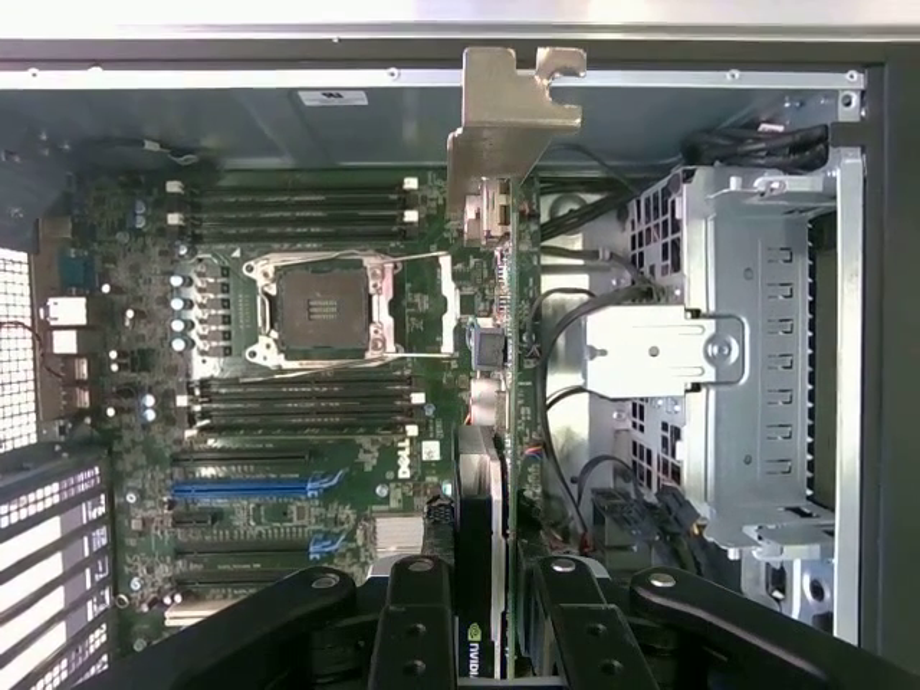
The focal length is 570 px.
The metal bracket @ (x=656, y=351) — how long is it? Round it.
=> approximately 8 cm
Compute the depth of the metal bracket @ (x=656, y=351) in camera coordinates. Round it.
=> approximately 30 cm
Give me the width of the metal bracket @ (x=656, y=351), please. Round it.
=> approximately 5 cm
